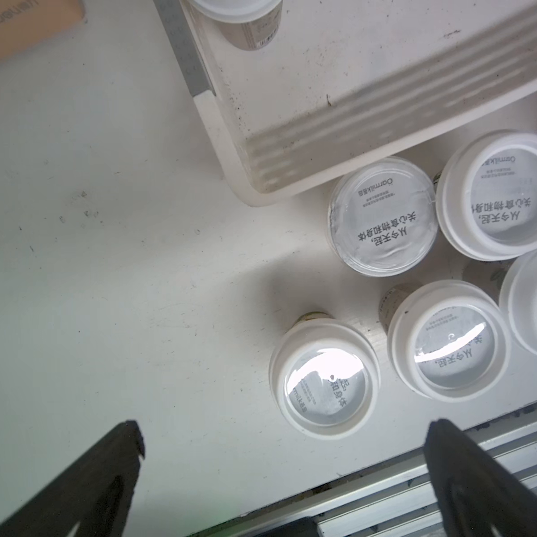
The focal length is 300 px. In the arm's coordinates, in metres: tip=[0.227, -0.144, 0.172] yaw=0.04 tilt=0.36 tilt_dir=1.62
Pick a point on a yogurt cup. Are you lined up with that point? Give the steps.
Yogurt cup: pixel (324, 368)
Going straight down, the gripper lands at: (285, 331)
Offset right in the image: about 0.023 m
Offset up in the image: about -0.018 m
Image right, in the arm's axes = (cos(yaw), sin(yaw)) = (cos(0.04), sin(0.04)) = (0.999, 0.040)
Image up, in the arm's axes = (-sin(yaw), cos(yaw)) = (-0.040, 0.999)
Move = offset right * image right + offset up * image up = 0.023 * (0.999, 0.040) + (-0.018) * (-0.040, 0.999) = (0.024, -0.017) m
Goal = tip + move = (0.227, -0.144) + (0.024, -0.017) = (0.251, -0.161) m
Distance to move = sqrt(0.024^2 + (-0.017)^2) = 0.029 m
Lined up (within 0.02 m)? 0.029 >= 0.02, so no
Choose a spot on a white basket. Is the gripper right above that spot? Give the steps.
White basket: pixel (372, 75)
Going straight down, the gripper lands at: (285, 331)
Offset right in the image: about 0.067 m
Offset up in the image: about 0.171 m
Image right, in the arm's axes = (cos(yaw), sin(yaw)) = (cos(0.04), sin(0.04)) = (0.999, 0.040)
Image up, in the arm's axes = (-sin(yaw), cos(yaw)) = (-0.040, 0.999)
Move = offset right * image right + offset up * image up = 0.067 * (0.999, 0.040) + 0.171 * (-0.040, 0.999) = (0.060, 0.174) m
Goal = tip + move = (0.227, -0.144) + (0.060, 0.174) = (0.287, 0.030) m
Distance to move = sqrt(0.060^2 + 0.174^2) = 0.184 m
Lined up (within 0.02 m)? 0.184 >= 0.02, so no
